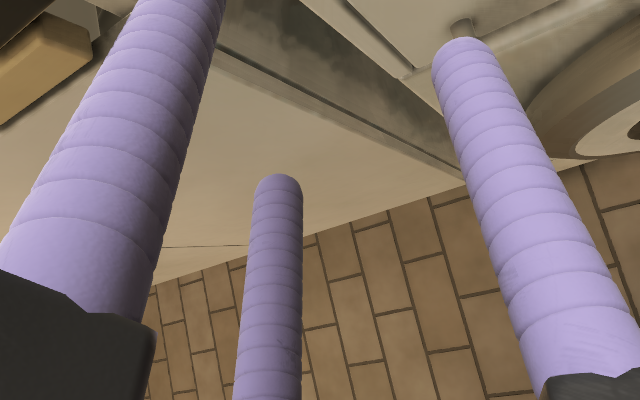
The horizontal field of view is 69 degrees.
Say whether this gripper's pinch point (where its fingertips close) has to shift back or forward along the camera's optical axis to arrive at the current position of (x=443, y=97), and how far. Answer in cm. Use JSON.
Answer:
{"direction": "back", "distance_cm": 2.3}

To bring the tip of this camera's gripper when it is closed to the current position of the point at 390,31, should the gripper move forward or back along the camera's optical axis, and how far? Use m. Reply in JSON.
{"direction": "forward", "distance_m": 0.111}

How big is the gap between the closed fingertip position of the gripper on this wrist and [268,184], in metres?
0.037

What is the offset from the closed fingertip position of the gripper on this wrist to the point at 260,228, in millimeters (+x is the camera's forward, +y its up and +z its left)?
(4, -43, 16)

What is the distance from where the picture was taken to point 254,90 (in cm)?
29.4

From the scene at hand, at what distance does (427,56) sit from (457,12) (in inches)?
1.70

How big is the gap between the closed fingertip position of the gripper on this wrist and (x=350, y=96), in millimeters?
298

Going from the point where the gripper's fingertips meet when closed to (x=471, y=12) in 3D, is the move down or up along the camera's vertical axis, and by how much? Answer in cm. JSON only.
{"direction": "up", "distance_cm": 6.6}

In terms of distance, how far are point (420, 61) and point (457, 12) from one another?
4.8 cm

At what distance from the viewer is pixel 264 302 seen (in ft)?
0.403

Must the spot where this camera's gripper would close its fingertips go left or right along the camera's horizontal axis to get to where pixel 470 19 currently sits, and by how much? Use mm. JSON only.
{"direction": "right", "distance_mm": 85}

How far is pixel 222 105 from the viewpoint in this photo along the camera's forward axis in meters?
0.304

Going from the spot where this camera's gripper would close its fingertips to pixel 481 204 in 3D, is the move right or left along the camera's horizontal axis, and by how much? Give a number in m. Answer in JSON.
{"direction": "right", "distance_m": 0.033}

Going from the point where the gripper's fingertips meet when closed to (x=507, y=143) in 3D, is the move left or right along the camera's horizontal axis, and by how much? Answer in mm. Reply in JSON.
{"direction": "right", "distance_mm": 39}

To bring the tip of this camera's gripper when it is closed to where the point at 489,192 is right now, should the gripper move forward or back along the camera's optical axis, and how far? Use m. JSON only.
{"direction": "back", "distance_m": 0.049}

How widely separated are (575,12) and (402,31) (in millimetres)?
84

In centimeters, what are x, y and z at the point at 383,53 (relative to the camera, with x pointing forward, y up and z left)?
(27.2, 8.6, -3.7)

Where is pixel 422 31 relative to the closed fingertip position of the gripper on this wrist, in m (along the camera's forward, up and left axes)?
(0.119, 0.059, -0.059)

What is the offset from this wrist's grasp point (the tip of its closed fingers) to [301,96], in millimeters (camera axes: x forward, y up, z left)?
(206, 42, 12)

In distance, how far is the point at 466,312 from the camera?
3.187 feet
